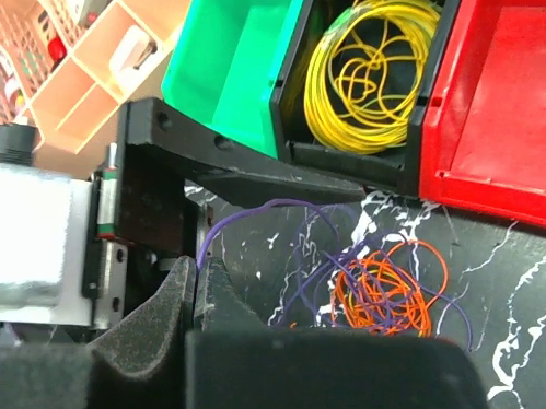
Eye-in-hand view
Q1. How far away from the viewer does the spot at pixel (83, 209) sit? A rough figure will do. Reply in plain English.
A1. Relative to the camera, the spot at pixel (83, 209) sits at a depth of 18 cm.

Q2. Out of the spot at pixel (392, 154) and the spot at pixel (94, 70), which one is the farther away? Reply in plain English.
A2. Of the spot at pixel (392, 154) and the spot at pixel (94, 70), the one with the larger depth is the spot at pixel (94, 70).

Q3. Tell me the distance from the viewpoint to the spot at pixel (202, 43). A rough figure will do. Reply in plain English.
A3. From where the picture was taken, the spot at pixel (202, 43) is about 46 cm away.

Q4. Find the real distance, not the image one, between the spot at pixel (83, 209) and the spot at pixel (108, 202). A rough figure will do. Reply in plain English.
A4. Measured point to point, the spot at pixel (83, 209) and the spot at pixel (108, 202) are 1 cm apart.

